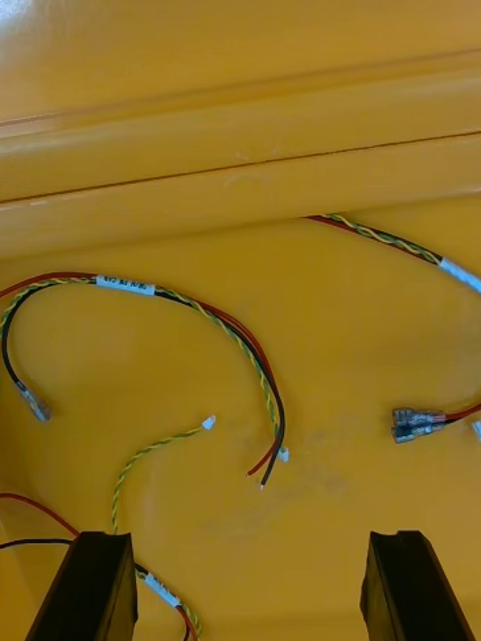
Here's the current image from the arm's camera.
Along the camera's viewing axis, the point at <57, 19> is 17.2 centimeters out.
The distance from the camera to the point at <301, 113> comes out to 12.3 centimeters.
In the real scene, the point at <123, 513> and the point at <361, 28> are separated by 23.4 centimeters, point to point.
